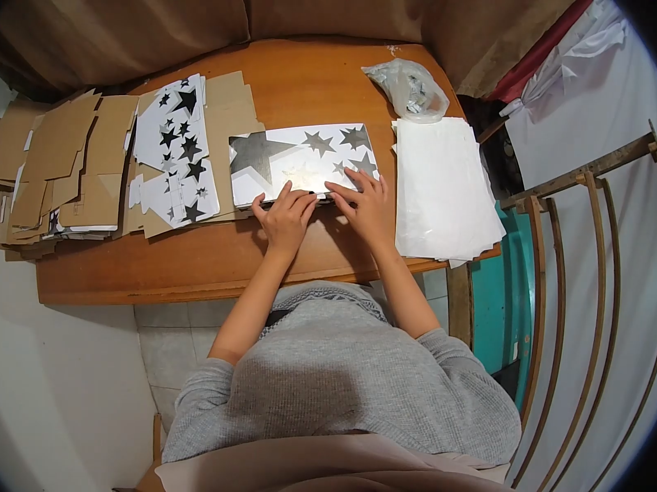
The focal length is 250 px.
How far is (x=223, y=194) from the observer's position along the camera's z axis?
0.51 m

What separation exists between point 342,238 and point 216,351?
0.35m

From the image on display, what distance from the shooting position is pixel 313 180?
1.508ft

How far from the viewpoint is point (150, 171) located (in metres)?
0.48

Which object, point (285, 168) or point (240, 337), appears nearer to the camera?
point (240, 337)

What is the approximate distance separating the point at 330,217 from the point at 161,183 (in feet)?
1.34

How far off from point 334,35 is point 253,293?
0.82m

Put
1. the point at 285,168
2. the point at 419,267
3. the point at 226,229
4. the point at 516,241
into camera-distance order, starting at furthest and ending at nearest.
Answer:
the point at 516,241
the point at 419,267
the point at 226,229
the point at 285,168

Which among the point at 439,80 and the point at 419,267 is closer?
the point at 419,267

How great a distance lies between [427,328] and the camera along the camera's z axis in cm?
38.1

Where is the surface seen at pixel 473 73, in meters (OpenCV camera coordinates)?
(0.569, -0.650, 0.676)

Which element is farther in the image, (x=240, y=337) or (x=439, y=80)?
(x=439, y=80)

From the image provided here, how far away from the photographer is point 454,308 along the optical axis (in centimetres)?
112.1

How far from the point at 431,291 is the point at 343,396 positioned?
125.1 centimetres

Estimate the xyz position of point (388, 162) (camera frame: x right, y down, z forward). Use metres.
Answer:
(0.149, -0.204, 0.585)

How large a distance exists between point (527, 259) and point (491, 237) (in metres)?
0.42

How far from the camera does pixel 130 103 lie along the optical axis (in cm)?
46.8

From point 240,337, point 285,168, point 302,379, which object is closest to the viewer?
point 302,379

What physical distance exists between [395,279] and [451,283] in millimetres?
864

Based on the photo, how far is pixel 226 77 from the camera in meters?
0.56

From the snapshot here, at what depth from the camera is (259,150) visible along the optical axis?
1.449 ft

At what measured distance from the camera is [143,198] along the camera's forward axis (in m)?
0.48

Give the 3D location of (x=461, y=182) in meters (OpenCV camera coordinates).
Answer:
(0.356, -0.166, 0.590)
